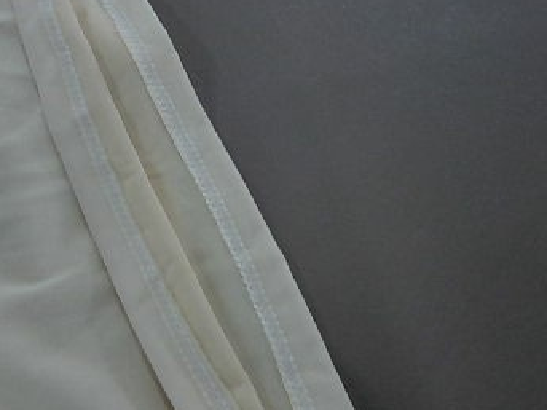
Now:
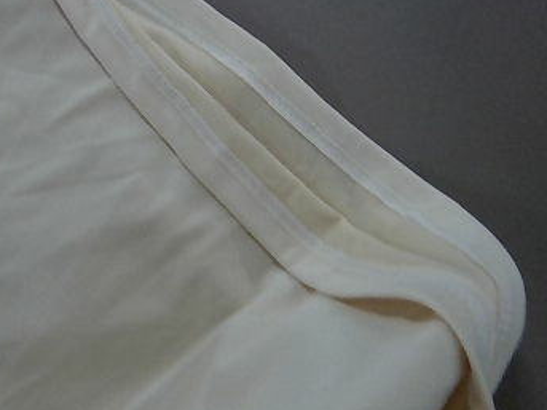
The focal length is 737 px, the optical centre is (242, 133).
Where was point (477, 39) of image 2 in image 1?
[511, 304]
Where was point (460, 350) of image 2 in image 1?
out of view
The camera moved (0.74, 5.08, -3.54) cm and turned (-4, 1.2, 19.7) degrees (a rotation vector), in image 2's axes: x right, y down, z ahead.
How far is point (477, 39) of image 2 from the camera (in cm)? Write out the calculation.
In image 1: (511, 304)
Lens distortion: small
With the camera's turn undone = (511, 304) rotated by (4, -1.2, -19.7) degrees = (524, 155)
Parallax in y = 155 - 39 = 116 px
Pixels from centre = 155 - 133 = 22 px
Depth = (focal length · move down - pixels from centre · move ahead) / parallax = (737 · 5.08 - 22 · (-3.54)) / 116 = (3743.96 - (-77.88)) / 116 = 3821.84 / 116 = 32.9 cm
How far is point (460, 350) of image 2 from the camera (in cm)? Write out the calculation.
In image 1: out of view, so can't triangulate
Depth by eye ≈ 24.4 cm
